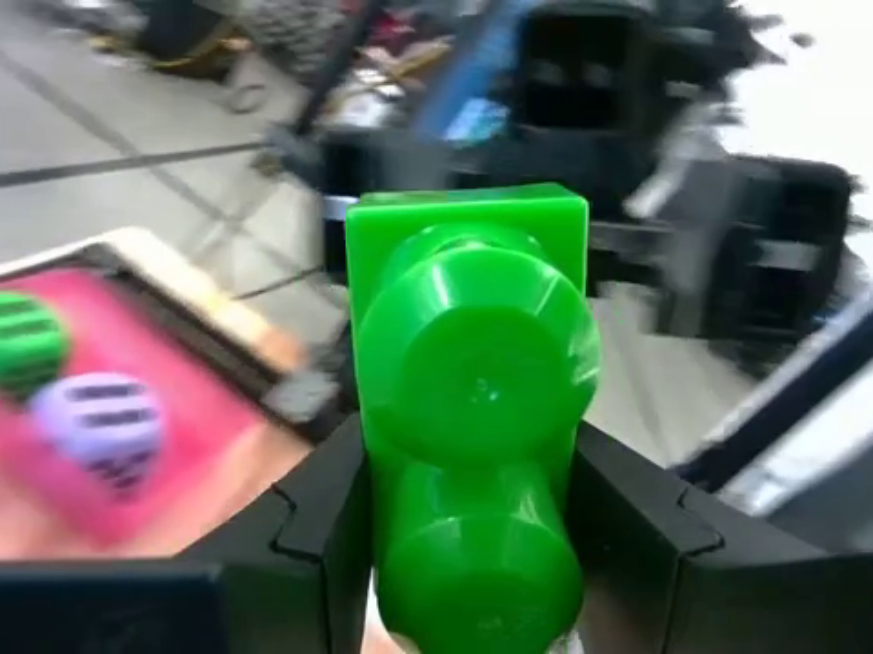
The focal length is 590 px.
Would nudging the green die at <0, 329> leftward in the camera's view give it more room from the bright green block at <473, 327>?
Yes.
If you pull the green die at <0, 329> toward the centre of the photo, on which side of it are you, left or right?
Right.
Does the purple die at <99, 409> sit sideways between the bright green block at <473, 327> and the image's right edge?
No.
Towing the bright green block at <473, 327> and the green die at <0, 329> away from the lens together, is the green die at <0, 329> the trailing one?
No.
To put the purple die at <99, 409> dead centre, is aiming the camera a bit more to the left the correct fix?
Yes.
